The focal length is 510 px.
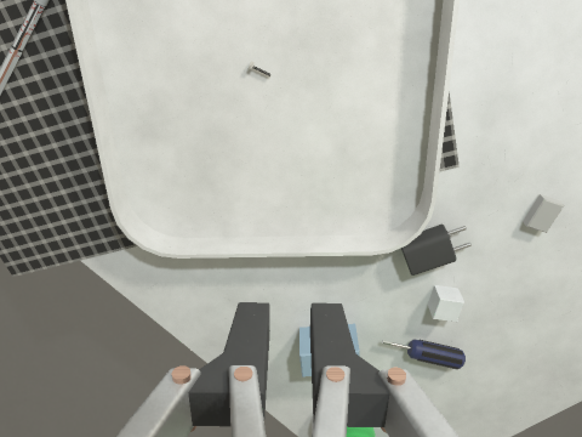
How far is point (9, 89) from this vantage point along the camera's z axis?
430 millimetres

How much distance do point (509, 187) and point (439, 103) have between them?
119 mm

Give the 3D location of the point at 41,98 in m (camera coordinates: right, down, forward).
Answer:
(-0.208, -0.100, 0.433)

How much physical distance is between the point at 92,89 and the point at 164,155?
8.0 cm

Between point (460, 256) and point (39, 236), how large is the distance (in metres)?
0.408

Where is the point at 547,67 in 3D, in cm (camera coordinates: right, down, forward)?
(20.9, -12.3, 41.5)

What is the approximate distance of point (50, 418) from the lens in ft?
4.858

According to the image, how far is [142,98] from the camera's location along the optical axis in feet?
1.407

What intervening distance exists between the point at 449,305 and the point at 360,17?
277 mm

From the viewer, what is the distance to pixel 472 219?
0.479 m

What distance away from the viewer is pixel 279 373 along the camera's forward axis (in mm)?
570

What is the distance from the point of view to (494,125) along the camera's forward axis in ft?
1.436

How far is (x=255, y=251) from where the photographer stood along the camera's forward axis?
462 mm

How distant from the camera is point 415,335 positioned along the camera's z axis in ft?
1.781
